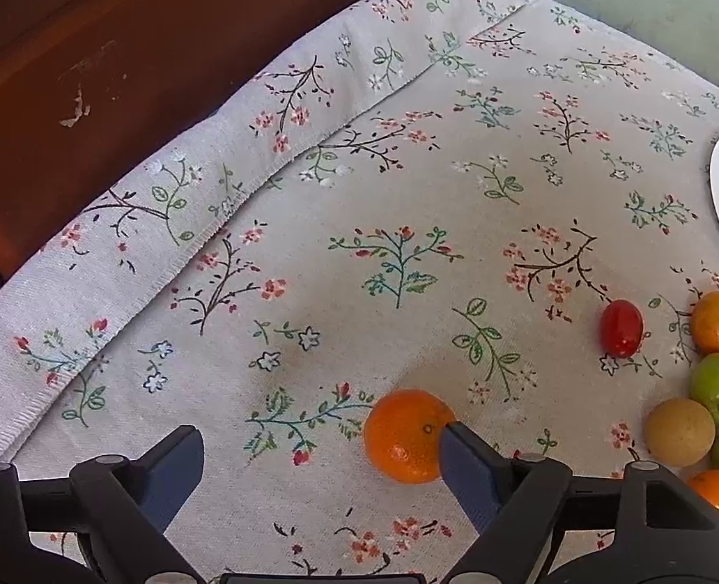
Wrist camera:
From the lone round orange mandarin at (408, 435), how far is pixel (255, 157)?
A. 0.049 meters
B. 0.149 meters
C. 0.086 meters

B

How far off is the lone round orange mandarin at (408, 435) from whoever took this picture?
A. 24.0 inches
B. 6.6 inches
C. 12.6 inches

B

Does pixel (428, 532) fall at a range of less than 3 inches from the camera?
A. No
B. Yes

A

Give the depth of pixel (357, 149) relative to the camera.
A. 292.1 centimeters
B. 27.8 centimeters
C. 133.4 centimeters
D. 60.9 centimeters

B

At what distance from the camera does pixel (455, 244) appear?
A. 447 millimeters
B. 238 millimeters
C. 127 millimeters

B

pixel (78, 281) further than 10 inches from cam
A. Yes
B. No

B

